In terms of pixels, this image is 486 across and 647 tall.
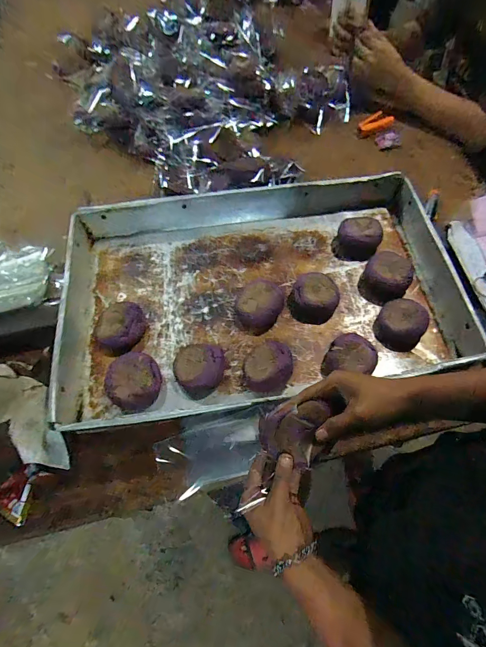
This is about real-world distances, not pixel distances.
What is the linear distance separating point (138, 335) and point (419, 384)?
428mm

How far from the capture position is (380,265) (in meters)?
0.579

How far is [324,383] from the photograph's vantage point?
0.363 metres

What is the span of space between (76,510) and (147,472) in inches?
4.26

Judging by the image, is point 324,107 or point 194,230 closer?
point 194,230

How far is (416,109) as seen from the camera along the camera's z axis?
2.940 feet

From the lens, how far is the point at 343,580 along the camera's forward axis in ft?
1.011

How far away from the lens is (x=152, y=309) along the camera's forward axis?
593mm

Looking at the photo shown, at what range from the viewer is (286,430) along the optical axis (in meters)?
0.356

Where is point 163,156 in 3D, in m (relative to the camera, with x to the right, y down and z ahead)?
(-0.176, -0.372, 0.843)

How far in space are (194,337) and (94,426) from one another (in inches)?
8.05

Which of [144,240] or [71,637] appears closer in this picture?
[144,240]

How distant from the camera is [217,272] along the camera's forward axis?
2.077ft

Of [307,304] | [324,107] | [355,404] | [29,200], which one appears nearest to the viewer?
[355,404]

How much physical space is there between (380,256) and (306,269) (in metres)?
0.133

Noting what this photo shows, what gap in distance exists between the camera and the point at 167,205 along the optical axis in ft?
2.153

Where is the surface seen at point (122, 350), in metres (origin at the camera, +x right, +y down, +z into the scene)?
(-0.191, 0.050, 0.552)

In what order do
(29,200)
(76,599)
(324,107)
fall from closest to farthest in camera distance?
(29,200)
(324,107)
(76,599)

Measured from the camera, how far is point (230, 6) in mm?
1101

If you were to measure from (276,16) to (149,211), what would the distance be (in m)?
0.962

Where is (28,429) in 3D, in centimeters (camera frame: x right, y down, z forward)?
(-28.9, 14.9, 46.2)

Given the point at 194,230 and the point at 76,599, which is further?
the point at 76,599

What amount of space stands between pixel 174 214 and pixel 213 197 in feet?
0.266
